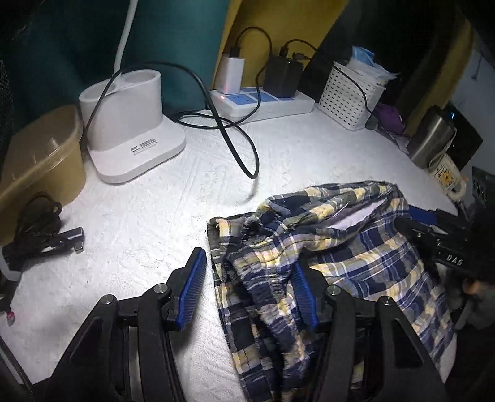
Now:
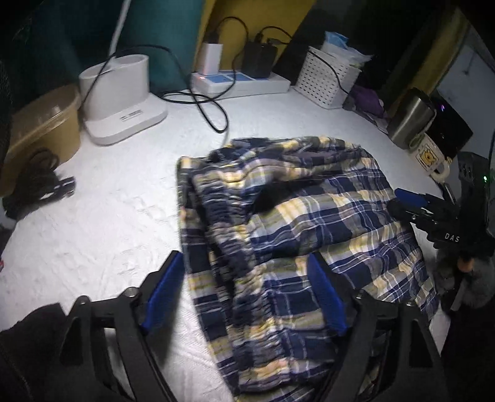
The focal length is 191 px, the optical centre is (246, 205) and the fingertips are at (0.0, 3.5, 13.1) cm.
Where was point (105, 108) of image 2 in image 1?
[112, 136]
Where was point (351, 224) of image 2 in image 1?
[380, 279]
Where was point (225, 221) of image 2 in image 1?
[269, 302]
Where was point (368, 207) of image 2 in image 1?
[396, 257]
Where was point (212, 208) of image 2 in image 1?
[256, 293]
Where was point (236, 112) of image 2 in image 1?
[262, 140]
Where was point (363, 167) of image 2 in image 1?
[391, 210]
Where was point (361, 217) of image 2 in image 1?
[389, 272]
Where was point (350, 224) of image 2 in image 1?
[379, 280]
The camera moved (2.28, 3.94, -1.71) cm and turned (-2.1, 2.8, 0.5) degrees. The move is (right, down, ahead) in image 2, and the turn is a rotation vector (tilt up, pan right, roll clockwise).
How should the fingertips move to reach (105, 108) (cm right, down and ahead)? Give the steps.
In image 1: (112, 136)
Lens distortion: too large to triangulate
Depth by eye: about 15.0 cm
Right of the camera: about -16.0 cm
Down from the camera: about -10.9 cm
From the fingertips = (right, down, depth) - fingertips = (-16.0, -10.9, 15.0) - (0.0, 3.5, 13.1) = (-16.0, -14.4, 1.9) cm
Would the fingertips close on that exact spot? no
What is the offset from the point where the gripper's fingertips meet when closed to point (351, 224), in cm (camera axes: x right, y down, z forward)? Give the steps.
In image 1: (380, 279)
Lens distortion: too large to triangulate
Depth by eye: about 14.0 cm
Right of the camera: about 8.7 cm
Down from the camera: about 1.6 cm
From the fingertips = (right, down, depth) - fingertips = (8.7, 1.6, 14.0) - (0.0, 3.5, 13.1) = (8.7, -1.9, 0.9) cm
Would the fingertips close on that exact spot? no
